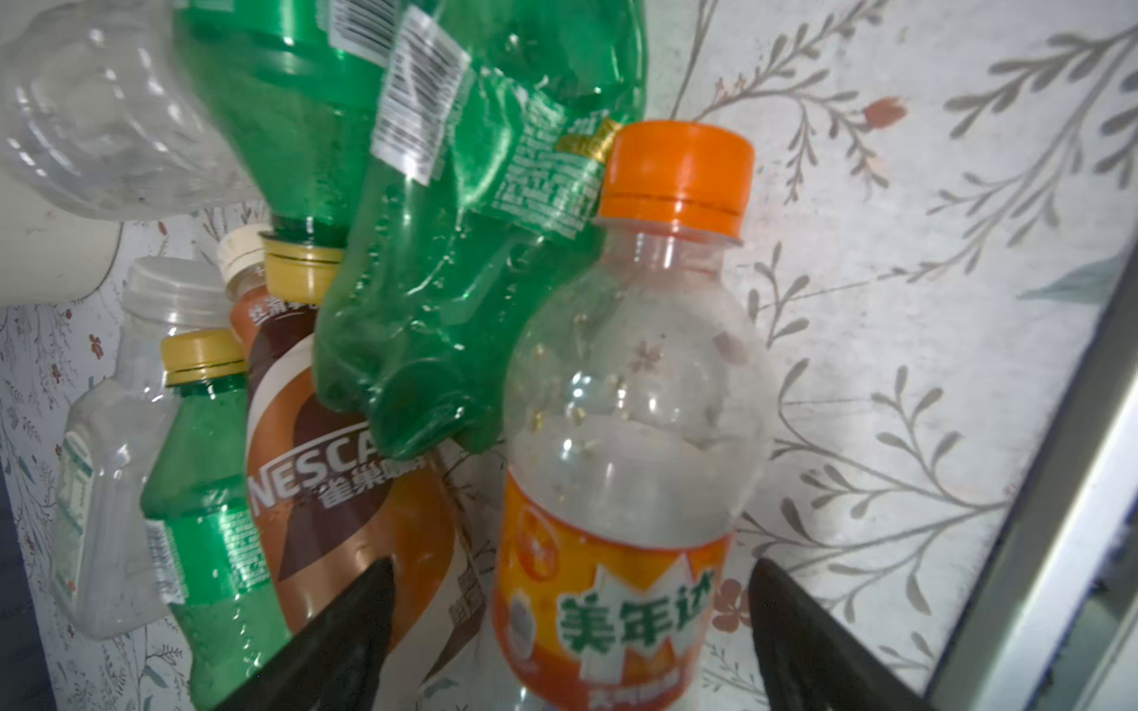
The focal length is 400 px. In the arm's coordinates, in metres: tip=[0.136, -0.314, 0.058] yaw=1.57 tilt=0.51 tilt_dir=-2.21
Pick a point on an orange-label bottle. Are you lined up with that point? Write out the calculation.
Orange-label bottle: pixel (602, 608)
Spot straight below the gripper: (566, 586)
Gap right in the image ≈ 0.013 m
Gap up in the image ≈ 0.007 m (measured in the arm's xy plane; from this camera angle, the point appears below the landing spot)
Image right, in the arm's axes = (cos(yaw), sin(yaw)) = (cos(1.57), sin(1.57)) = (0.001, 1.000)
Image up, in the arm's axes = (-sin(yaw), cos(yaw)) = (-1.000, 0.001)
Move = gap right * image right + gap up * image up = 0.013 * (0.001, 1.000) + 0.007 * (-1.000, 0.001) = (-0.007, 0.013) m
Target = tip + move = (0.136, -0.314) + (-0.007, 0.013) = (0.129, -0.301) m
Distance to move = sqrt((-0.007)^2 + 0.013^2) = 0.015 m
Lined up (within 0.02 m)? 0.015 < 0.02, so yes
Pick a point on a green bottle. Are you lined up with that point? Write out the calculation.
Green bottle: pixel (211, 571)
Spot straight below the gripper: (566, 586)
Gap right in the image ≈ -0.139 m
Gap up in the image ≈ -0.032 m (measured in the arm's xy plane; from this camera angle, the point appears above the landing spot)
Image right, in the arm's axes = (cos(yaw), sin(yaw)) = (cos(1.57), sin(1.57)) = (0.001, 1.000)
Image up, in the arm's axes = (-sin(yaw), cos(yaw)) = (-1.000, 0.001)
Move = gap right * image right + gap up * image up = -0.139 * (0.001, 1.000) + (-0.032) * (-1.000, 0.001) = (0.032, -0.139) m
Target = tip + move = (0.136, -0.314) + (0.032, -0.139) = (0.168, -0.453) m
Distance to move = sqrt(0.032^2 + (-0.139)^2) = 0.143 m
Lined up (within 0.02 m)? 0.143 >= 0.02, so no
